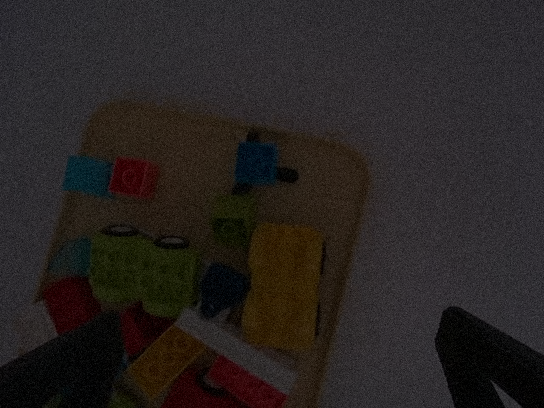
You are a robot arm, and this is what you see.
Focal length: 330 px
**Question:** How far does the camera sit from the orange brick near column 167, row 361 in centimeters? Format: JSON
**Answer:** {"value_cm": 26.4}

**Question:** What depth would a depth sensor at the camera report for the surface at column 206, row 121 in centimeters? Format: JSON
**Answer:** {"value_cm": 30.8}

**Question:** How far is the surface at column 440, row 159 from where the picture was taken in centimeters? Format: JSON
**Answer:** {"value_cm": 27.7}

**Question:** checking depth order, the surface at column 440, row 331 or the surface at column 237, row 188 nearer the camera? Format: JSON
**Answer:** {"value": "surface at column 440, row 331"}

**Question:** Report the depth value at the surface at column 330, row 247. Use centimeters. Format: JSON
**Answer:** {"value_cm": 27.9}

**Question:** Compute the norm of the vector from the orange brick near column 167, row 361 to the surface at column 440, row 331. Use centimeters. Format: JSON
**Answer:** {"value_cm": 23.4}

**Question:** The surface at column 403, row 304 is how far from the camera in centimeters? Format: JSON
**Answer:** {"value_cm": 26.7}

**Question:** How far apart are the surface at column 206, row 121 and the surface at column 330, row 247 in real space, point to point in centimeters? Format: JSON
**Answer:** {"value_cm": 16.1}

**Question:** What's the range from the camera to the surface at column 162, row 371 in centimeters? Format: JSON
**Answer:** {"value_cm": 26.3}

